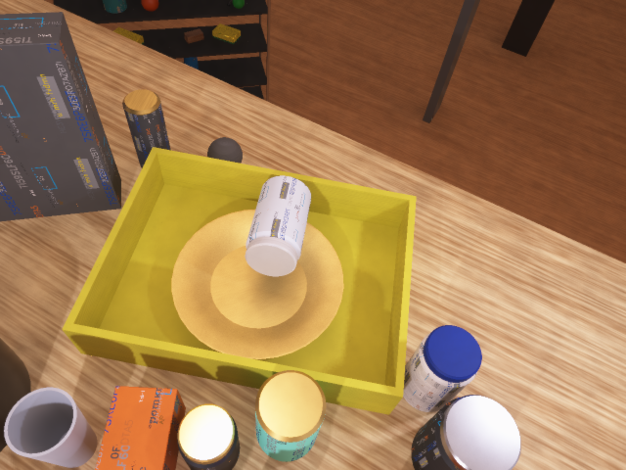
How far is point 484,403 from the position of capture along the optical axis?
1.703 ft

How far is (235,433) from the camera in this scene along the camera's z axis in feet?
1.728

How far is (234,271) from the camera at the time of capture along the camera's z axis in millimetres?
718

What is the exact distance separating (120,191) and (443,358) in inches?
21.40

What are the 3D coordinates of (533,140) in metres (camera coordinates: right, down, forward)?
(0.977, -0.418, 2.213)

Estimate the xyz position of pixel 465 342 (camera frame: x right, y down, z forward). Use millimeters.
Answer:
(170, 119, 557)

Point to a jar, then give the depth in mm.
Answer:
(441, 367), 538 mm

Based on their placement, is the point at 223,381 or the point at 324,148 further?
the point at 324,148

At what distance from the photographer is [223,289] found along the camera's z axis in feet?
2.299

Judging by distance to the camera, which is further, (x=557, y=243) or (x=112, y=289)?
(x=557, y=243)

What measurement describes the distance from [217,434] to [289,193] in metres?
0.321

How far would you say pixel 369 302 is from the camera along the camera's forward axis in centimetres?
71.3

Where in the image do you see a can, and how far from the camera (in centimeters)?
[289, 414], 51.1 centimeters

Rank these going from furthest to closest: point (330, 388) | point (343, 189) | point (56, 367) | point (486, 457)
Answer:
point (343, 189) > point (56, 367) > point (330, 388) > point (486, 457)

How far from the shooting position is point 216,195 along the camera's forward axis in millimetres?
799

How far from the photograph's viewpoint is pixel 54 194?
2.348 ft

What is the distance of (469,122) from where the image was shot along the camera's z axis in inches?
88.30

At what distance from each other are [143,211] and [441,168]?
156.3 centimetres

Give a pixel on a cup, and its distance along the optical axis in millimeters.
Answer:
[48,427], 549 millimeters

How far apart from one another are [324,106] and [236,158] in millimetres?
1505
